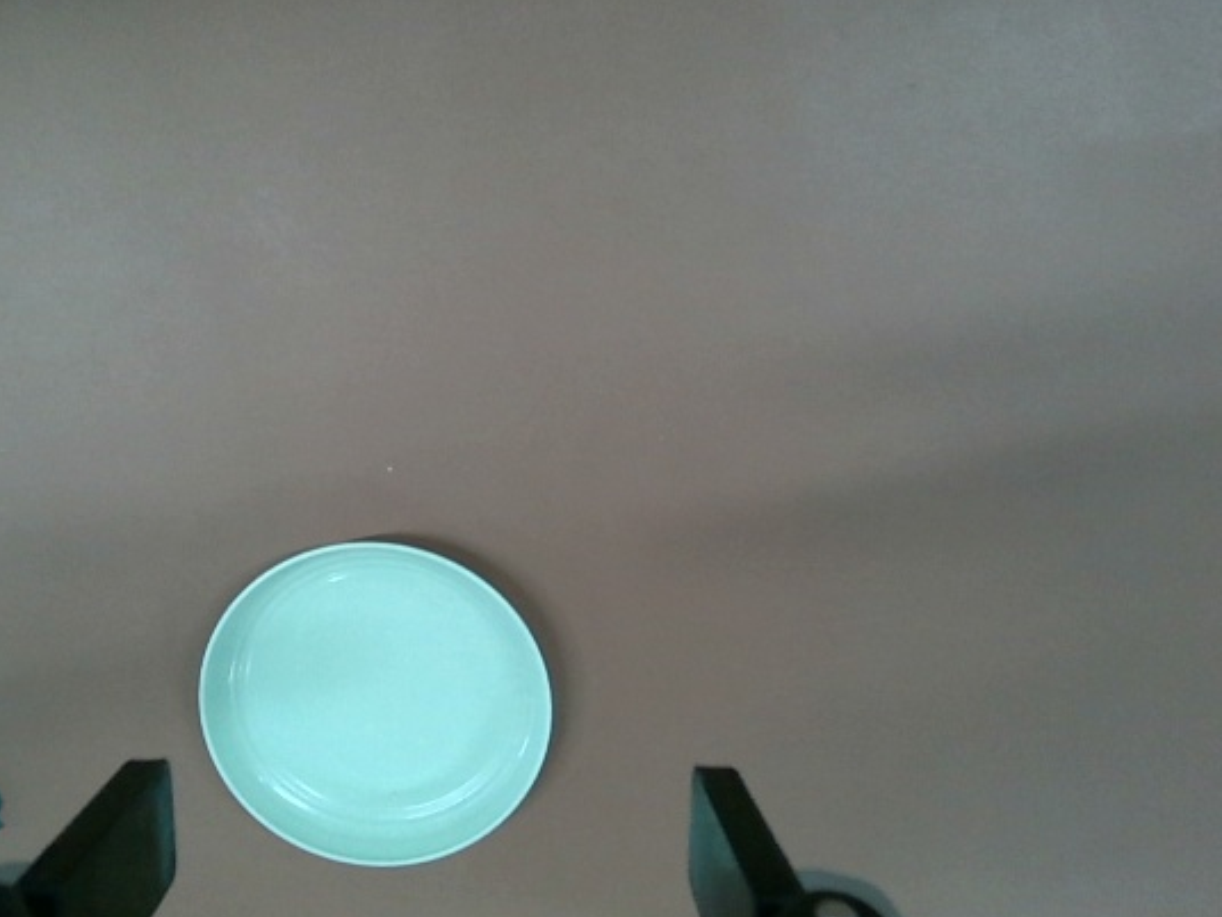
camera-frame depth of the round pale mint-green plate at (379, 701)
51.2 cm.

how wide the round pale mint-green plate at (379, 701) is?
19.8 cm.

